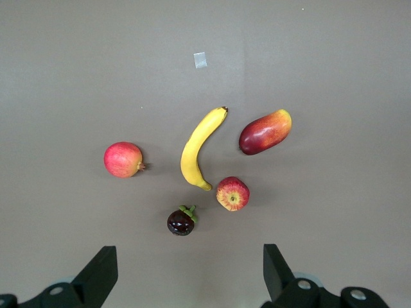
- Distance from the surface at 333,65 to the fruits at 233,194?
a. 33.9 centimetres
b. 54.4 centimetres
- a
- Distance from the surface at 96,31 to the surface at 231,203?
a. 121.6 centimetres
b. 28.3 centimetres
c. 74.8 centimetres
d. 46.0 centimetres
- d
- Distance from the surface at 399,100 to the surface at 13,115?
a. 137.4 centimetres
b. 85.2 centimetres
c. 52.9 centimetres
- b
- Distance from the surface at 136,279 to the surface at 201,13?
a. 42.2 centimetres
b. 64.8 centimetres
- b
- What's the distance from my viewpoint to the fruits at 233,194?
a. 51.6 centimetres
b. 23.8 centimetres
- a
- The surface at 136,279 — depth?
a. 33.3 centimetres
b. 64.0 centimetres
- b
- Depth estimate for the surface at 399,100, please.
a. 52.3 centimetres
b. 37.0 centimetres
- a
- How far back from the lens is the surface at 333,65?
a. 51.4 centimetres
b. 232.2 centimetres
c. 24.2 centimetres
d. 109.3 centimetres
- a
